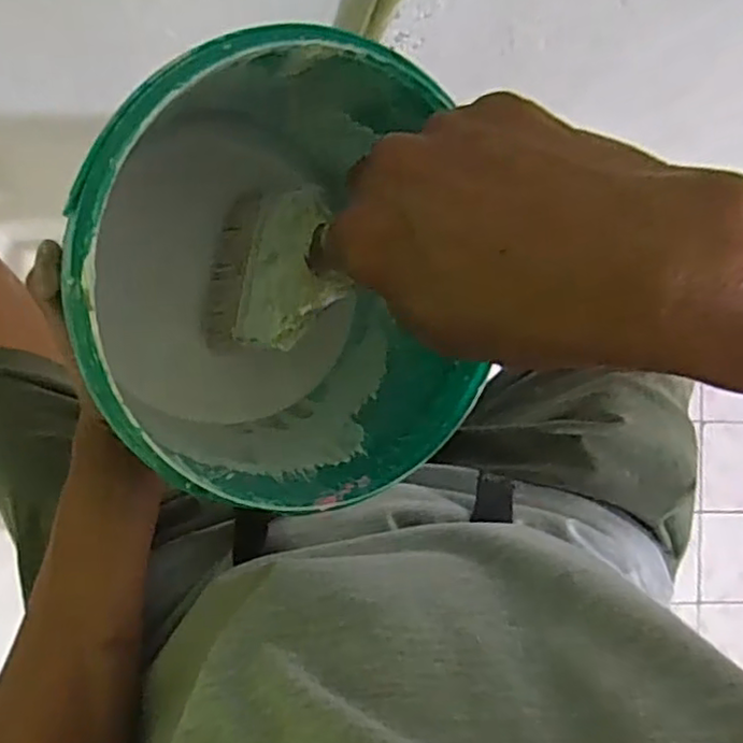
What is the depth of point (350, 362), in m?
0.230
